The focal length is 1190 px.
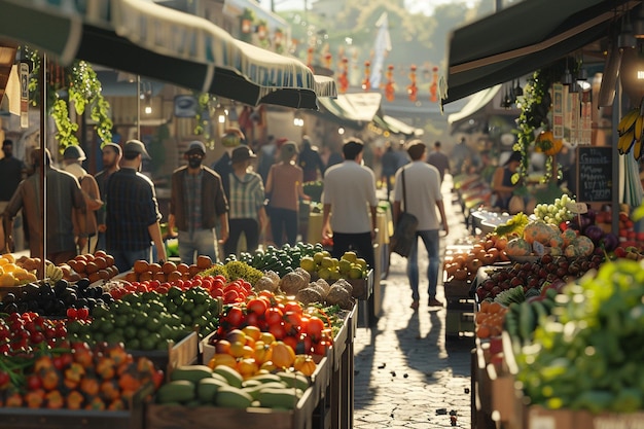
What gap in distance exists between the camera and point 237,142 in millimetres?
19781

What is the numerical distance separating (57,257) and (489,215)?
278 inches

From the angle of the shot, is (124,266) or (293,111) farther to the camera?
(293,111)

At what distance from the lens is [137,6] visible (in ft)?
15.1

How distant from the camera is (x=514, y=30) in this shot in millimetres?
7371

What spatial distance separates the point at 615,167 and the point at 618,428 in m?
8.74

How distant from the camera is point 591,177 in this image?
13.4 meters

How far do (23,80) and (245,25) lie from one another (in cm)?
2809

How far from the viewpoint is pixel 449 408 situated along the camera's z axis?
31.0ft

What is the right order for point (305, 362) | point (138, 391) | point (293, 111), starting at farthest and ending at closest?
1. point (293, 111)
2. point (305, 362)
3. point (138, 391)

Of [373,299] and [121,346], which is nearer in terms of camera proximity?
[121,346]

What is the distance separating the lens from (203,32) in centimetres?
495

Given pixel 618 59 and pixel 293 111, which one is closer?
pixel 618 59

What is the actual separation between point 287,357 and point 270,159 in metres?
20.2

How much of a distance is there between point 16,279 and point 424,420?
11.4 feet

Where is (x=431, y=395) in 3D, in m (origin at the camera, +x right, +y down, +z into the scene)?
(0.92, 1.52, 10.00)

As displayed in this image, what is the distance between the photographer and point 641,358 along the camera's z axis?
13.3ft

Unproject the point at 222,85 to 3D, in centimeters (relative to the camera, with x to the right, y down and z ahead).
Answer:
(-67, -86, 802)

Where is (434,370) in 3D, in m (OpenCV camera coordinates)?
(1.05, 1.46, 11.15)

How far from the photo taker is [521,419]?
4.21m

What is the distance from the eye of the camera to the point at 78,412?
5.08 m

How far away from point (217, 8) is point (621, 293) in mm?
33620

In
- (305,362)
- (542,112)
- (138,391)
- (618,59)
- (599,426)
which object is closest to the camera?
(599,426)
